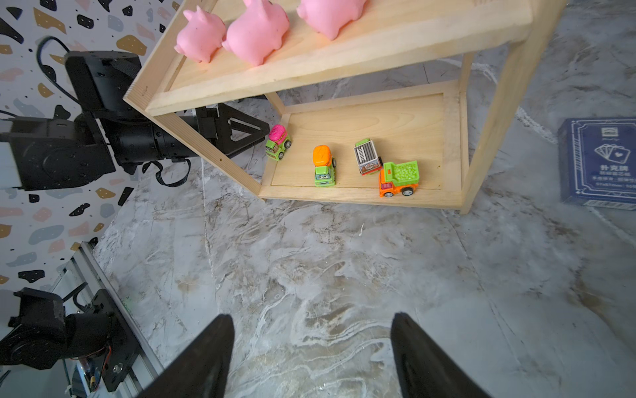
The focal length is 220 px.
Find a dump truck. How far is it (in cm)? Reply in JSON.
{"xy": [398, 176], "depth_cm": 26.3}
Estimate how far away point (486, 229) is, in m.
0.25
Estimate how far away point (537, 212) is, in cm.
23.8
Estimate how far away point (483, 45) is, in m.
0.10
